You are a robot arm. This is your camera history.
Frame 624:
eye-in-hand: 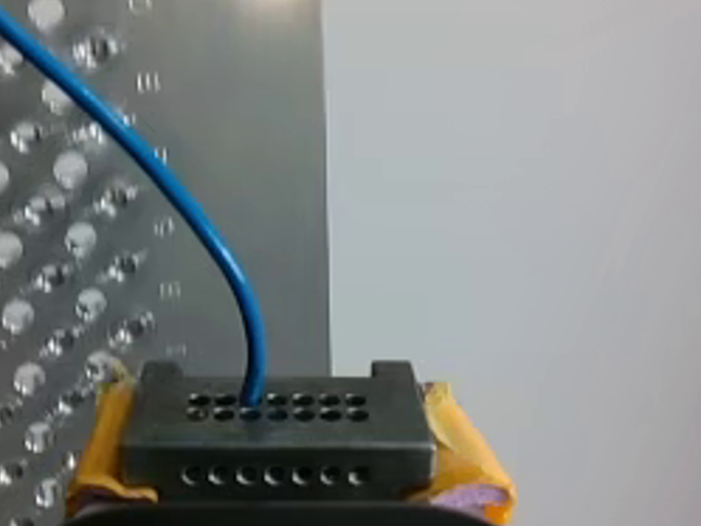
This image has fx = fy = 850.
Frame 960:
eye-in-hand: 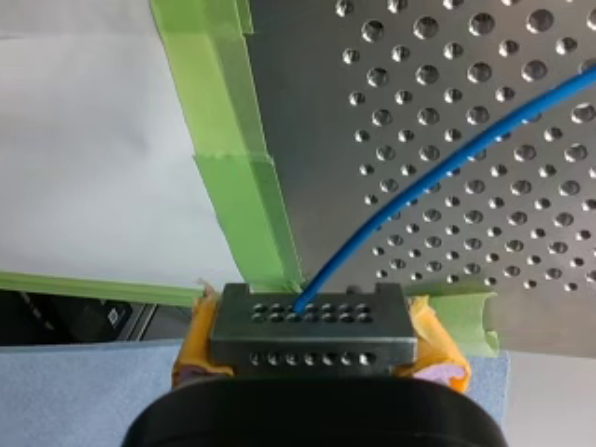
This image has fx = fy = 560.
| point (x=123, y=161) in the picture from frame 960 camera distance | 31.6 centimeters |
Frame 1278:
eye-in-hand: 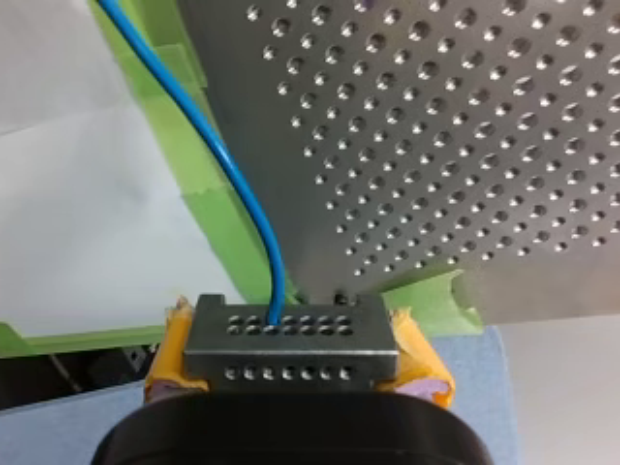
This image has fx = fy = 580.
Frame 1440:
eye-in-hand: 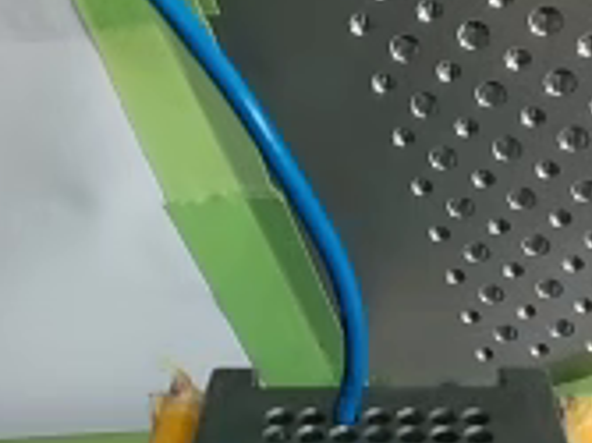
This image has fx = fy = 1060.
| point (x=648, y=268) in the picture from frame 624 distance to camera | 111.2 centimeters |
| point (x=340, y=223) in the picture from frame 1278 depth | 36.2 centimeters |
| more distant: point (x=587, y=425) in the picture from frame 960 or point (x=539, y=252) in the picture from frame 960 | point (x=587, y=425) in the picture from frame 960 |
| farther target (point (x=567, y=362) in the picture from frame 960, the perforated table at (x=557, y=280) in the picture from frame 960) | point (x=567, y=362) in the picture from frame 960 |
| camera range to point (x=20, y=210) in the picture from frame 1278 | 41.0 centimeters |
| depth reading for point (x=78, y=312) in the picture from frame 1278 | 48.1 centimeters |
